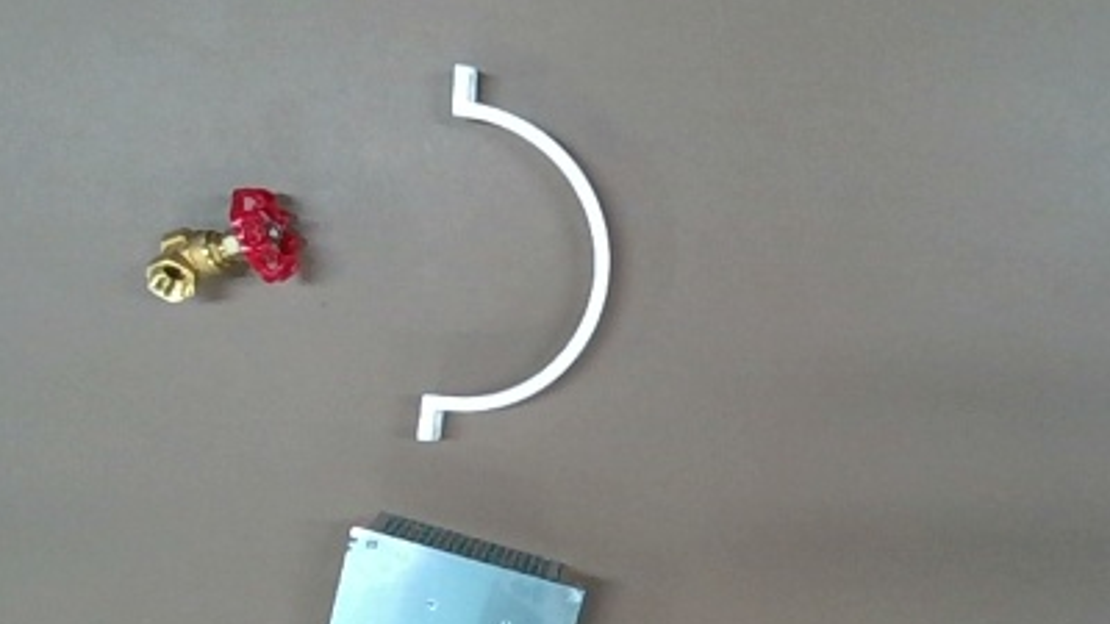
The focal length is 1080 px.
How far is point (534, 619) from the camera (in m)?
0.582
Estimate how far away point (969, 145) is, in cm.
56.6
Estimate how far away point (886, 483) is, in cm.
60.0
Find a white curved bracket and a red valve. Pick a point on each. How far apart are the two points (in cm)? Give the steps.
White curved bracket: pixel (467, 106), depth ≈ 55.5 cm
Red valve: pixel (262, 226), depth ≈ 54.8 cm
Offset in the image plane ≈ 12.1 cm
Depth offset = 55.5 − 54.8 = 0.7 cm
Total distance = √(offset in the image plane² + depth offset²) = √(12.1² + 0.7²) = 12.1 cm
